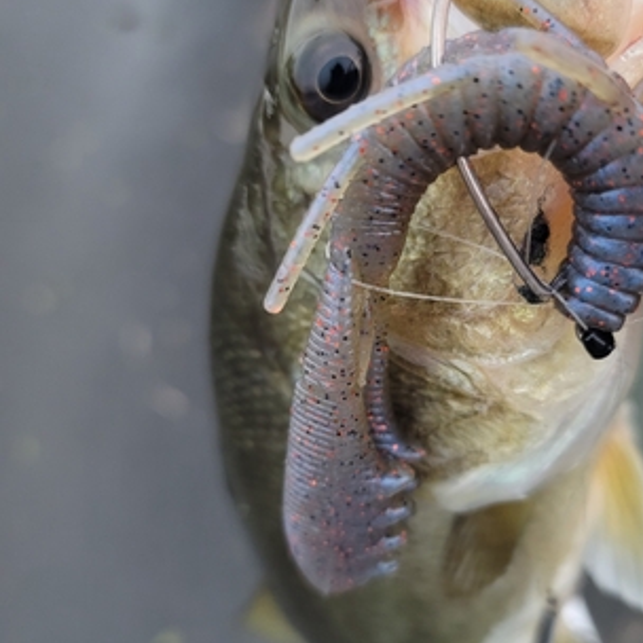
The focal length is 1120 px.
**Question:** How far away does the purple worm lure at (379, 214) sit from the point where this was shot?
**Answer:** 0.127 m or so.

